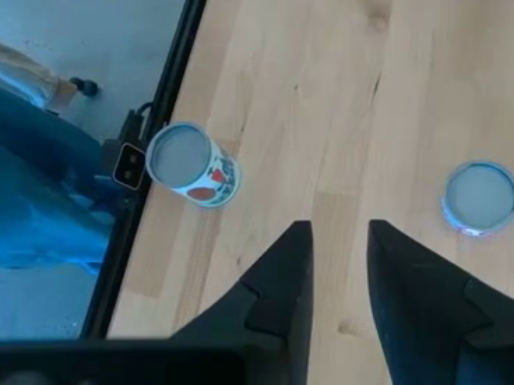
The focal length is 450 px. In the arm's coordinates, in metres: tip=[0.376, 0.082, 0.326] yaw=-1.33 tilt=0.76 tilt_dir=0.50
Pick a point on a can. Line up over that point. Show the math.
Can: at (481, 195)
Where the gripper would land: (396, 312)
Gap right in the image ≈ 0.084 m
Gap up in the image ≈ 0.097 m
Image right, in the arm's axes = (cos(yaw), sin(yaw)) = (cos(-1.33), sin(-1.33)) = (0.238, -0.971)
Image up, in the arm's axes = (-sin(yaw), cos(yaw)) = (0.971, 0.238)
Move = gap right × image right + gap up × image up = 0.084 × (0.238, -0.971) + 0.097 × (0.971, 0.238) = (0.114, -0.058) m
Target = tip + move = (0.376, 0.082) + (0.114, -0.058) = (0.490, 0.024) m
Distance to move = √(0.114² + (-0.058)²) = 0.128 m
Lined up already (within 0.02 m)? 0.128 ≥ 0.02, so no
